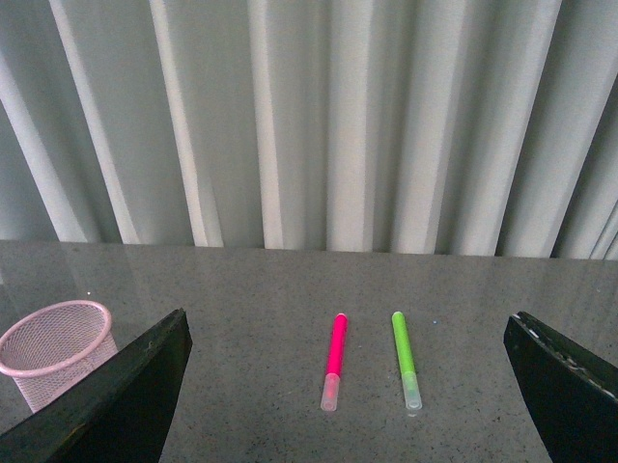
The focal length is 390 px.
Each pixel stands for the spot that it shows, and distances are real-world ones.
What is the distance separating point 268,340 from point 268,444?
5.30 inches

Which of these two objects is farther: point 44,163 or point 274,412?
point 44,163

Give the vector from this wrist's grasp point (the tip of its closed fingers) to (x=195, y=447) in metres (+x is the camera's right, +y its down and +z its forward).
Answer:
(-0.113, 0.172, 0.250)

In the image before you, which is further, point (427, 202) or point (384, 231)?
point (384, 231)

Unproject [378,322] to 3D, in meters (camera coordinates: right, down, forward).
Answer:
(0.088, 0.111, 0.494)

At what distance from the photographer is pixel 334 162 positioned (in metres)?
0.59

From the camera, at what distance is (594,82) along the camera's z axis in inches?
18.96

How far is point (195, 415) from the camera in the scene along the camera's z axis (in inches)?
14.99

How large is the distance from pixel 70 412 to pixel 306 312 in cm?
45.7

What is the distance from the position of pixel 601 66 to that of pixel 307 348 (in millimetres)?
500

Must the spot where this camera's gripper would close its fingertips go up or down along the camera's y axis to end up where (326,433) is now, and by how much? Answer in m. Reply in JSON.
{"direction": "down", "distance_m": 0.164}

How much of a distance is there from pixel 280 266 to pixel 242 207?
0.435ft

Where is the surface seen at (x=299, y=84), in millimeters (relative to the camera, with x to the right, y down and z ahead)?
(-14, -217, 547)

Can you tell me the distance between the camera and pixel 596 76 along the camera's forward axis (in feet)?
1.57

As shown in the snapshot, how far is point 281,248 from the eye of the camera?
0.66 metres

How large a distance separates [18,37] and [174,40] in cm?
22.7

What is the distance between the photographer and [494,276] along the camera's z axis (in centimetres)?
58.3

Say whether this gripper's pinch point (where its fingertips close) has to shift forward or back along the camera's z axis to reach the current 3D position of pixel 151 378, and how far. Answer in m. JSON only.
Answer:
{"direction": "back", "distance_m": 0.020}

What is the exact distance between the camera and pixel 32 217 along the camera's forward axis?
712mm

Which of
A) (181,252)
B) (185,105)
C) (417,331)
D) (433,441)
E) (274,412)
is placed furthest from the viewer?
(181,252)

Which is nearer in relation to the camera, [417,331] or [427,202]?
[417,331]

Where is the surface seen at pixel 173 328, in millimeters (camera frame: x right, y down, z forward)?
(-32, 22, 90)

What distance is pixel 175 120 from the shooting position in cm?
54.6

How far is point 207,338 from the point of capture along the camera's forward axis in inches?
18.68

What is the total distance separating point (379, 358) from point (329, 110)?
13.78 inches

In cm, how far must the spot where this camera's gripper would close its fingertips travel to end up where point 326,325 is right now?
40.0

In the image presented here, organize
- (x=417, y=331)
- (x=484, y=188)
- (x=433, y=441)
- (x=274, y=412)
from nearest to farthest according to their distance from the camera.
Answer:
1. (x=433, y=441)
2. (x=274, y=412)
3. (x=417, y=331)
4. (x=484, y=188)
